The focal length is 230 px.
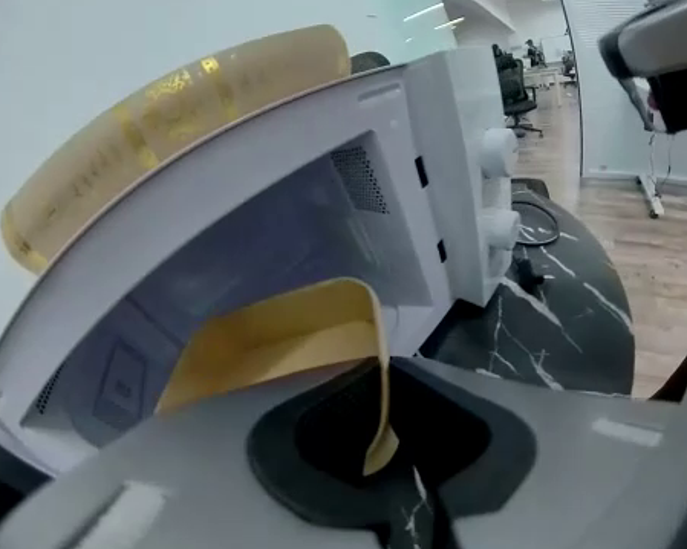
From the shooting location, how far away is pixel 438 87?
10.6cm

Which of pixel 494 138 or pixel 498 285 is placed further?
pixel 498 285

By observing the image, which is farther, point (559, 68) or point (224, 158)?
point (559, 68)

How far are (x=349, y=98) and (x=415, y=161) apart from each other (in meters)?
0.066

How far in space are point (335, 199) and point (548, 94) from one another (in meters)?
5.142

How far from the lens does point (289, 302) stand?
170mm

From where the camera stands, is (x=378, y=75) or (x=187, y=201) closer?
(x=187, y=201)

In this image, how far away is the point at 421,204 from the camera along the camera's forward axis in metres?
0.163

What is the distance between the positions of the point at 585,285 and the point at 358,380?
28.7 centimetres

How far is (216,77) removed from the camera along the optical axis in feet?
0.289

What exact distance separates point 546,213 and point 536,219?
0.088ft

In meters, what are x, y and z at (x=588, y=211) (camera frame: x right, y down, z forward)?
(1.531, -0.366, 0.928)

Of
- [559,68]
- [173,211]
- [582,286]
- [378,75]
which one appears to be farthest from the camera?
[559,68]

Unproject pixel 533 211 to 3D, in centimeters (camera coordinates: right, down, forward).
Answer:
(31.8, -10.2, 30.0)

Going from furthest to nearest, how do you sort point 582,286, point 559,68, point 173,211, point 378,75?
point 559,68, point 582,286, point 378,75, point 173,211

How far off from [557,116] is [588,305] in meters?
4.204

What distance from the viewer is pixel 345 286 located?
0.156m

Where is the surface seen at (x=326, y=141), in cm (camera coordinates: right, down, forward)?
(-1.1, -6.9, 11.0)

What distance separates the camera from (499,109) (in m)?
0.133

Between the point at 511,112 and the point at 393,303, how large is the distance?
3228mm

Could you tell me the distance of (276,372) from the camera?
0.568 feet

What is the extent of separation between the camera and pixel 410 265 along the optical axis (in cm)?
19.7

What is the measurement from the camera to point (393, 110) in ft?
0.402
